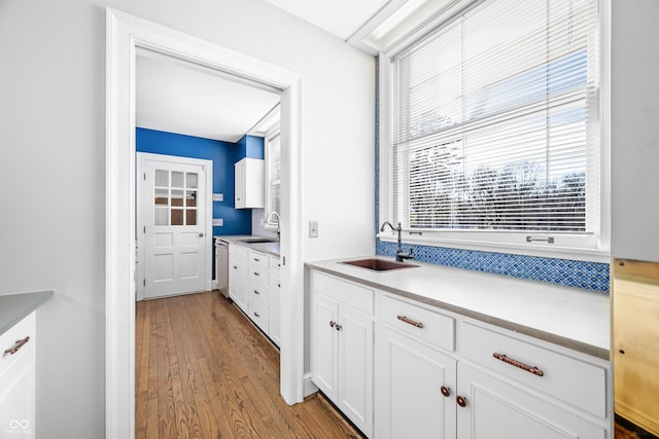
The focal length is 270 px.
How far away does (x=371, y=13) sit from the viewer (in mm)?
1872

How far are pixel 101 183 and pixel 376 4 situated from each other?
1.93 meters

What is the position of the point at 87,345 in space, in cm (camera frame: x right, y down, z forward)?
(-111, 58, 125)

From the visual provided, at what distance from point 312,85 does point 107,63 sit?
116cm

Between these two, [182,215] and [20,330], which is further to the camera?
[182,215]

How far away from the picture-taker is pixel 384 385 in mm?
1356

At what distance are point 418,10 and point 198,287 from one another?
460 cm

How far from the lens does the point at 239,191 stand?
182 inches

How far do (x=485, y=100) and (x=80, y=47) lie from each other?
211 cm

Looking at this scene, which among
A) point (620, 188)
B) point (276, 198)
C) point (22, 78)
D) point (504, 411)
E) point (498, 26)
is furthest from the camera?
point (276, 198)

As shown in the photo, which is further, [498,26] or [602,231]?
[498,26]

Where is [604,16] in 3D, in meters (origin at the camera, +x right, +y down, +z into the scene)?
(1.17, -0.86, 1.16)

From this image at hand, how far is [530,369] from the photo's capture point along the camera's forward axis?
0.83 meters

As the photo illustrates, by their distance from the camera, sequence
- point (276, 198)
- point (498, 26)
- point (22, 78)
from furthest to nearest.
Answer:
point (276, 198) > point (498, 26) > point (22, 78)

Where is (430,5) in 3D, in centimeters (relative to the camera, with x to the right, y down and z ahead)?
(68, -144, 184)

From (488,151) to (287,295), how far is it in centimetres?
158

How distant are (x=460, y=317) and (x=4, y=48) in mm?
2119

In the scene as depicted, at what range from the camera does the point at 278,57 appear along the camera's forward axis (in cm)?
181

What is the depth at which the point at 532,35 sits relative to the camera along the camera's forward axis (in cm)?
144

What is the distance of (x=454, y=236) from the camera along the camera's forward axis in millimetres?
1803

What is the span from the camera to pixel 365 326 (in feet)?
4.83

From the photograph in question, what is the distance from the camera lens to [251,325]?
3146 mm

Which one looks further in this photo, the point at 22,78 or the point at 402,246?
the point at 402,246
